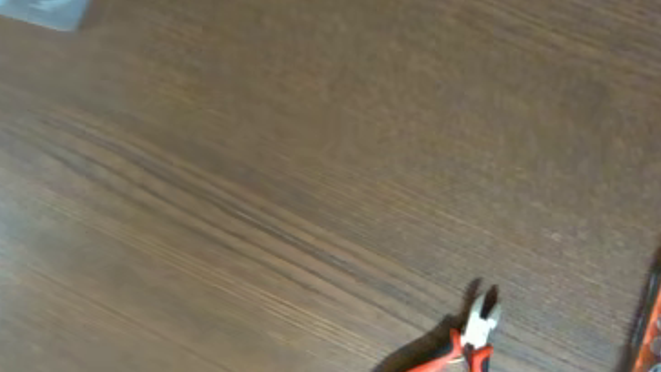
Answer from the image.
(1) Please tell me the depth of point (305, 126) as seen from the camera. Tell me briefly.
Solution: Looks like 348 millimeters.
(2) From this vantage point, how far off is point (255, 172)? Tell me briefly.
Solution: About 350 millimeters.
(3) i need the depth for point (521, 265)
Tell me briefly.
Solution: Somewhere near 346 millimeters.
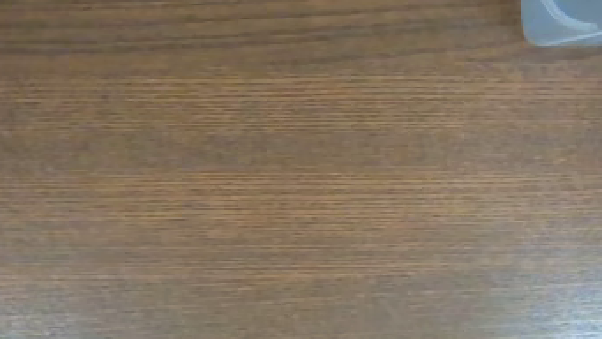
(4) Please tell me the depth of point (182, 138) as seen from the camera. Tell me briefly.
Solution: Looks like 270 millimeters.
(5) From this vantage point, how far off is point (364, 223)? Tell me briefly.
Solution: About 274 millimeters.
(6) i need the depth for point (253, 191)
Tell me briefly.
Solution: Somewhere near 272 millimeters.
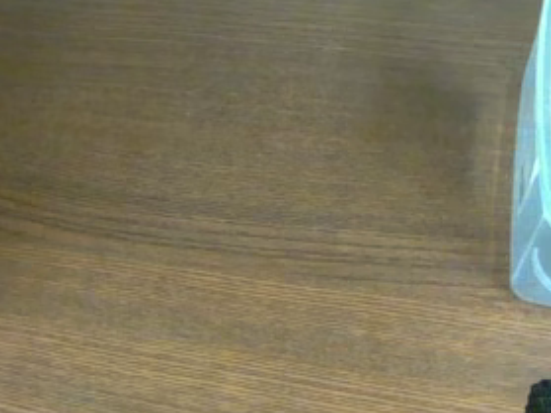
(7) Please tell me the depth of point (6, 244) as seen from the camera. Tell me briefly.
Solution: Looks like 385 millimeters.
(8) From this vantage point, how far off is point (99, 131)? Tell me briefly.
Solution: About 426 millimeters.
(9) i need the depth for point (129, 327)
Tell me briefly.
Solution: Somewhere near 356 millimeters.
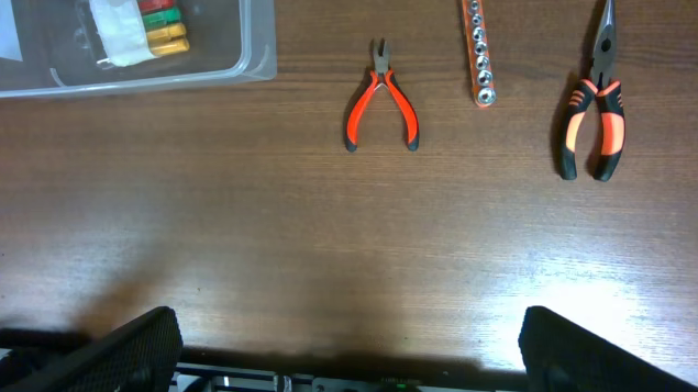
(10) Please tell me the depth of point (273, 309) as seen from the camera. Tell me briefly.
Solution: Looks like 425 millimeters.
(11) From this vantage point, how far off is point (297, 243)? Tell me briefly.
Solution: About 407 millimeters.
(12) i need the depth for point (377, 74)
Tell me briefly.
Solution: Somewhere near 354 millimeters.
